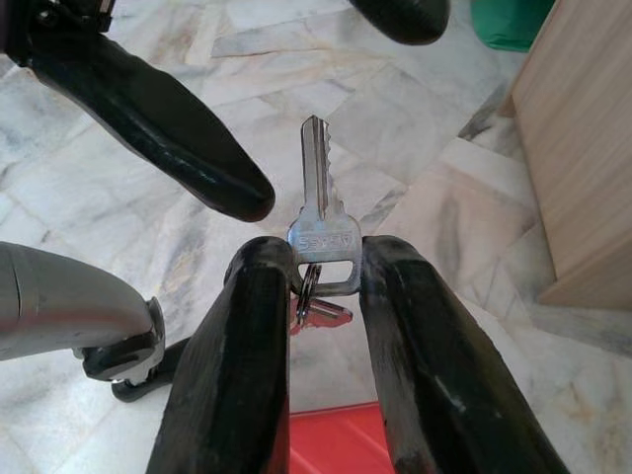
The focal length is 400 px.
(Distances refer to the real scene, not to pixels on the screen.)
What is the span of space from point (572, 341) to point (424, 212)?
16.16 inches

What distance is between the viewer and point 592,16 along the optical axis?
72.7cm

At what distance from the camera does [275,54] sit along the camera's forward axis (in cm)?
123.8

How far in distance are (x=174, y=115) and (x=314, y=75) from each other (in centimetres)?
115.4

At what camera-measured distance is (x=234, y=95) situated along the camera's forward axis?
45.39 inches

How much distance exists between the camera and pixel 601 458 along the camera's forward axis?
2.342 ft

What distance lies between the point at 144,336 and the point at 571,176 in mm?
801

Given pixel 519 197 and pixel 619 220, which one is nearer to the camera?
pixel 619 220

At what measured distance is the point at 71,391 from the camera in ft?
2.480

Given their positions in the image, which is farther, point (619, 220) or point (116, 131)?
point (619, 220)

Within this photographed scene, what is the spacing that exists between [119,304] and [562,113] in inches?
34.62

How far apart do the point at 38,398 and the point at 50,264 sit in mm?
578

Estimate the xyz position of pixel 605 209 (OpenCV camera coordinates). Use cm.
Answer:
(48.8, -3.7, 65.9)

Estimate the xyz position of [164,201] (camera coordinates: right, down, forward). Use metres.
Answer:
(-0.372, -0.073, 0.973)

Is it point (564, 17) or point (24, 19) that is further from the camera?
point (564, 17)

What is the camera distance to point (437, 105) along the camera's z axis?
112.3cm

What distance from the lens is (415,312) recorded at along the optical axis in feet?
0.212

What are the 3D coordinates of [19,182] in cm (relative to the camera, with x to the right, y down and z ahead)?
(-75.9, -12.7, 100.7)

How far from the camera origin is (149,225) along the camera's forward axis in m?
0.940

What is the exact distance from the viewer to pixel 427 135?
106.7cm

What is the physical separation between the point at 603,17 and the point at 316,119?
0.849 meters

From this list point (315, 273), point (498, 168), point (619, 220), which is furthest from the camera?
point (498, 168)

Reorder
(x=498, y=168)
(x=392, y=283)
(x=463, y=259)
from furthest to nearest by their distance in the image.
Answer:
(x=498, y=168)
(x=463, y=259)
(x=392, y=283)
